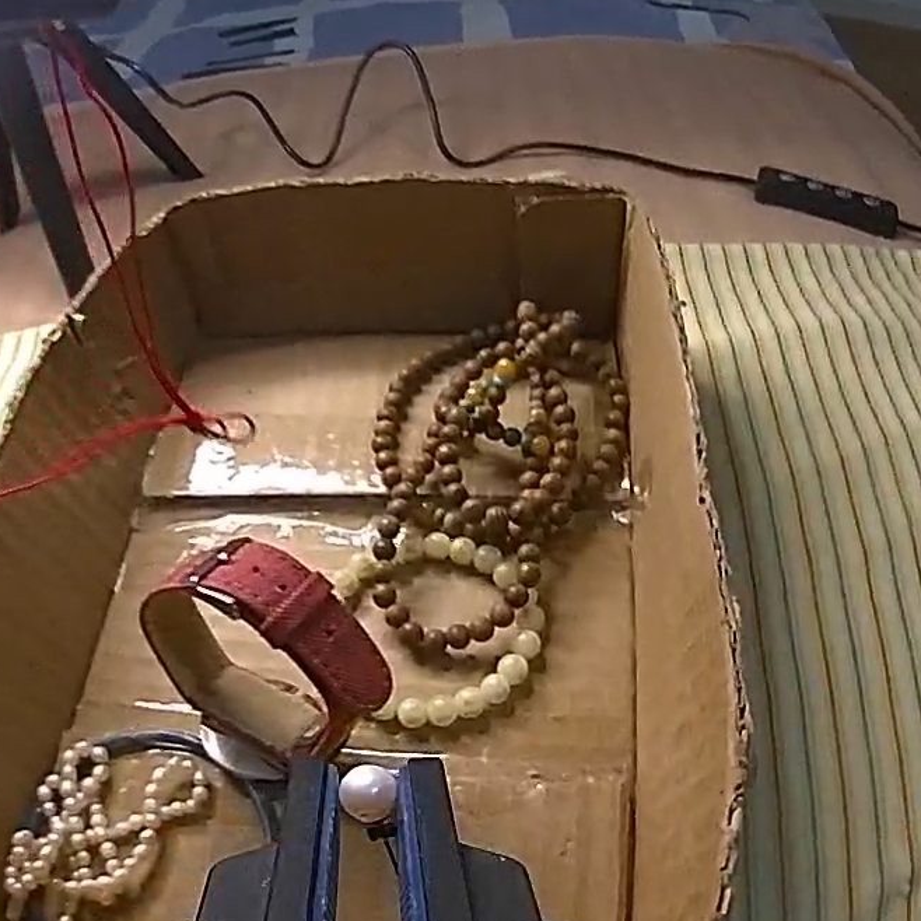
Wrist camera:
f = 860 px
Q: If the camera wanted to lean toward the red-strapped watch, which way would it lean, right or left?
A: left
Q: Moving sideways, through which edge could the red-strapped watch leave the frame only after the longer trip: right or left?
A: right
